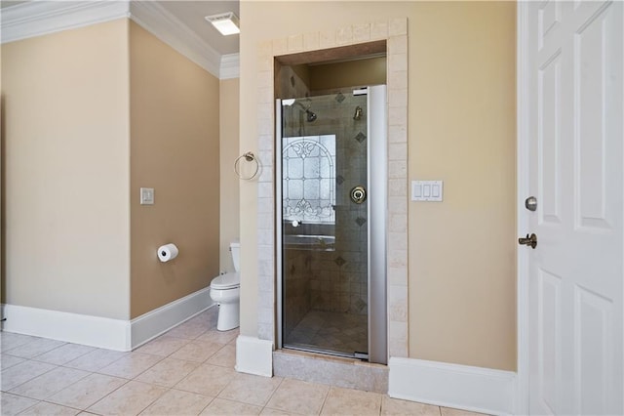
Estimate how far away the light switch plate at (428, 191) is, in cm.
164.5
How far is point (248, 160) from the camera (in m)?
1.946
